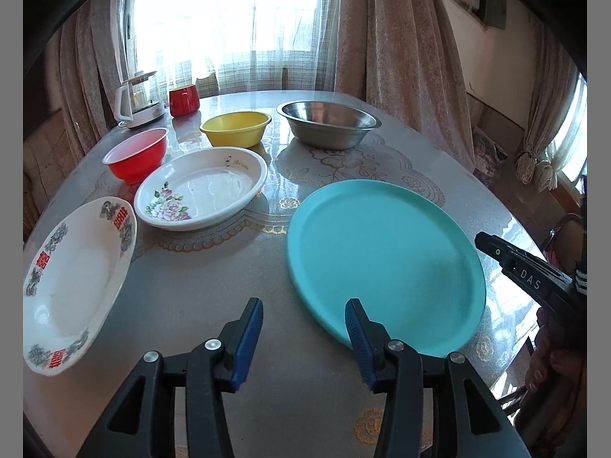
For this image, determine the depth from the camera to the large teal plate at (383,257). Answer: 18.2 cm
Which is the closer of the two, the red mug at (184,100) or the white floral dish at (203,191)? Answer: The white floral dish
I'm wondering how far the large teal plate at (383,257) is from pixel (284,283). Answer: 8.9 cm
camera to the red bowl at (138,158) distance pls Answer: 20.3 cm
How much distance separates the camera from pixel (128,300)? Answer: 13.3 cm
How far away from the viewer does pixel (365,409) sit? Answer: 10.5 cm
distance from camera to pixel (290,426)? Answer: 9.6 cm
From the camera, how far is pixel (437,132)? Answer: 91.9 cm
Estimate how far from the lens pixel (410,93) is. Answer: 71.4 cm
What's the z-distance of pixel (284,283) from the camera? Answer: 16.2 cm
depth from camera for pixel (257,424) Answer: 9.5 cm
